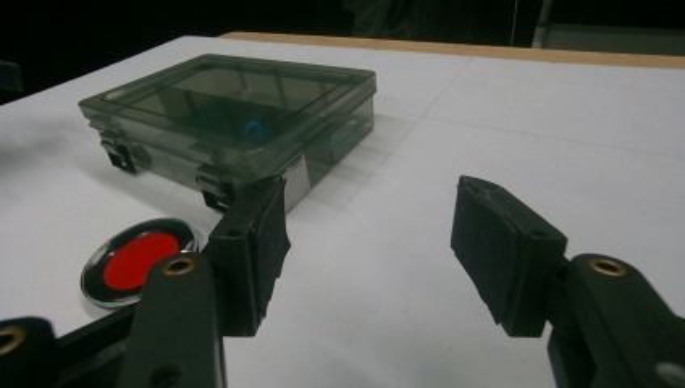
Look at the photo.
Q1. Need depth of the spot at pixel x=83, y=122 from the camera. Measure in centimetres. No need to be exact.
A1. 37 centimetres.

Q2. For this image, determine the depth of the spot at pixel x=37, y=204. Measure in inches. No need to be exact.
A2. 10 inches.

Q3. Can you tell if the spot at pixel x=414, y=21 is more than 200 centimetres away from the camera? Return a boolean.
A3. False

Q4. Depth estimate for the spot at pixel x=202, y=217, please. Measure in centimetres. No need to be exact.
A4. 23 centimetres.

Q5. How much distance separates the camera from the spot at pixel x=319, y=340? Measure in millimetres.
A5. 153 millimetres.

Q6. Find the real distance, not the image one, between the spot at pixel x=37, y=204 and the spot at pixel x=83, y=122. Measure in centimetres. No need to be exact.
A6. 15 centimetres.

